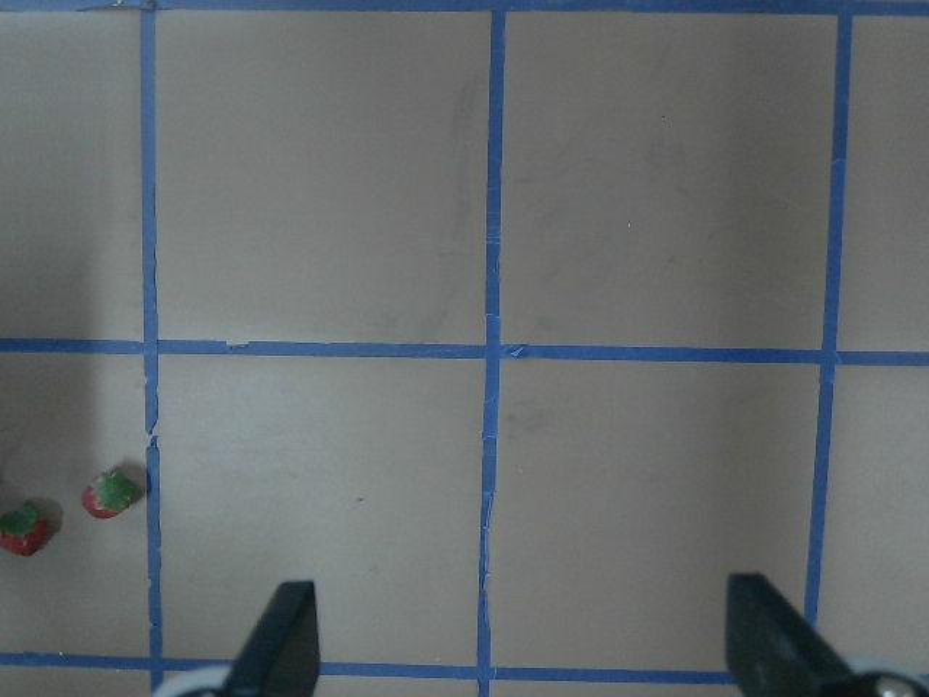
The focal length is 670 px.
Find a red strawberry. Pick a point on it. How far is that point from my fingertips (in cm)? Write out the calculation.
Where the fingertips would meet: at (517, 593), depth ≈ 16.0 cm
Red strawberry: at (23, 526), depth ≈ 46.9 cm
Ahead = object depth − fingertip depth = 46.9 − 16.0 = 30.9 cm
Right of the fingertips ≈ -32.1 cm
Down from the fingertips ≈ 6.5 cm
Total distance = √(ahead² + right² + down²) = √(30.9² + (-32.1)² + 6.5²) = 45.0 cm
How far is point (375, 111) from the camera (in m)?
0.46
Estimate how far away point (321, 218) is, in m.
0.47
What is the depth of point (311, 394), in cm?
48.1
